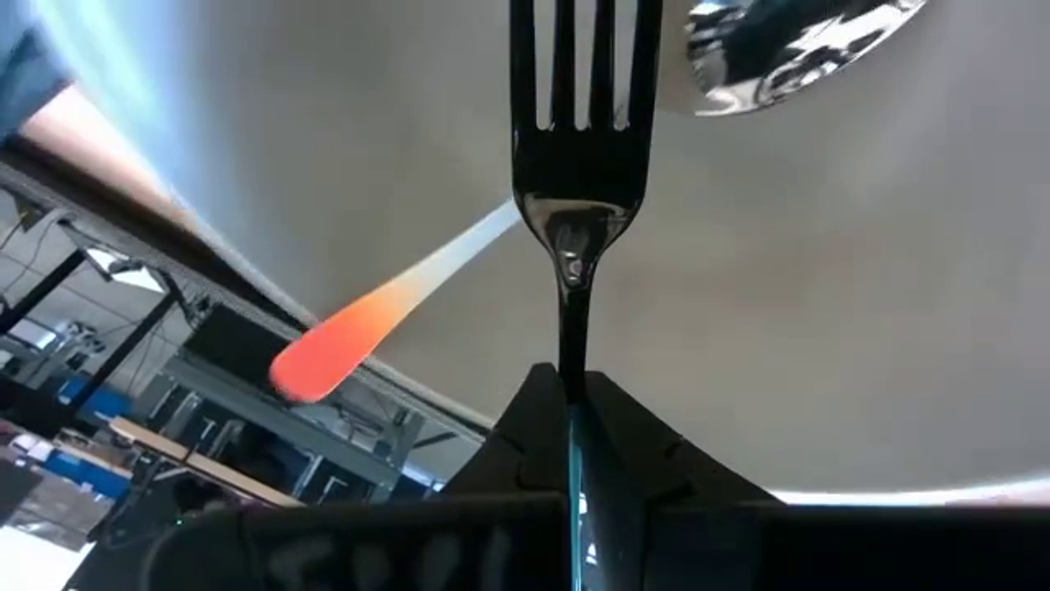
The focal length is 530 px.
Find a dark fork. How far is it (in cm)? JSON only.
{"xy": [581, 166], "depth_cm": 9.5}
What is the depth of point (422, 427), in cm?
323.7
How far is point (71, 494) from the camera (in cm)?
301.4
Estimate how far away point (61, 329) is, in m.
3.544
